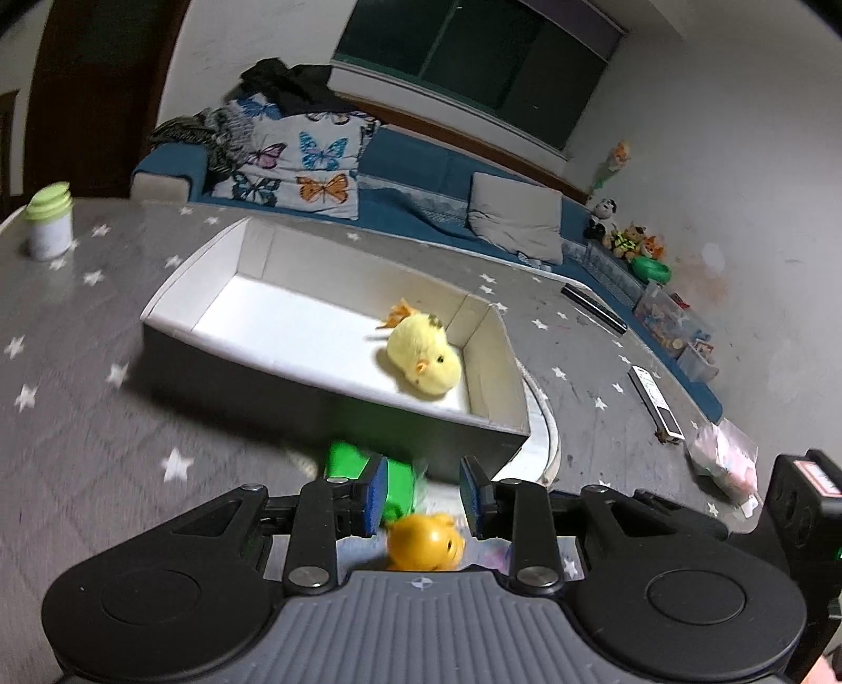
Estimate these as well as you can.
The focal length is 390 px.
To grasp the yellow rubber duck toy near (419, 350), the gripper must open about 5.4 cm.
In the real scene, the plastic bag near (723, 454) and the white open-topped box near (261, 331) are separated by 58.9 cm, point to point.
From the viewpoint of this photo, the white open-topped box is 33.6 cm away.
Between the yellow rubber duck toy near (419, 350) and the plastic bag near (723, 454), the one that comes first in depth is the yellow rubber duck toy.
